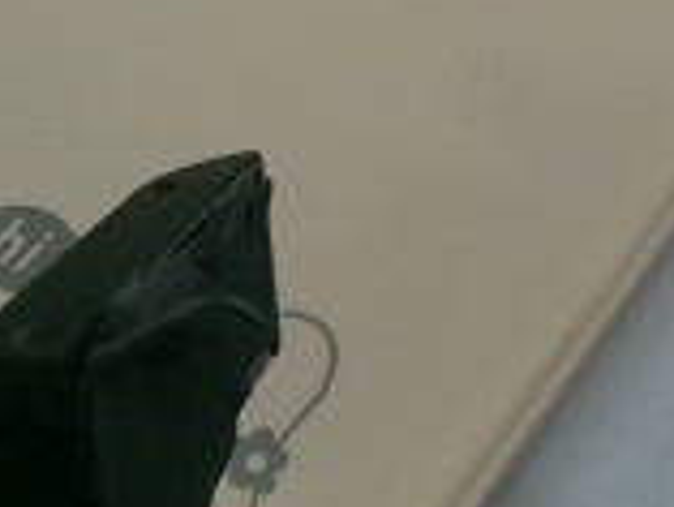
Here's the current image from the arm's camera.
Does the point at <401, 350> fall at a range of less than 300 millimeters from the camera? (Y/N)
Y
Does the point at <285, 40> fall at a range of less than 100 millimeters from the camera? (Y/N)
N
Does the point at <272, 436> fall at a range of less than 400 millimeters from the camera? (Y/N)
Y
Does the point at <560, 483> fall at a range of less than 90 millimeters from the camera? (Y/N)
N
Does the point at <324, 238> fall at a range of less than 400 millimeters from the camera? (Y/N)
Y
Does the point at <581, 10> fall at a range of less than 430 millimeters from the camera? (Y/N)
Y
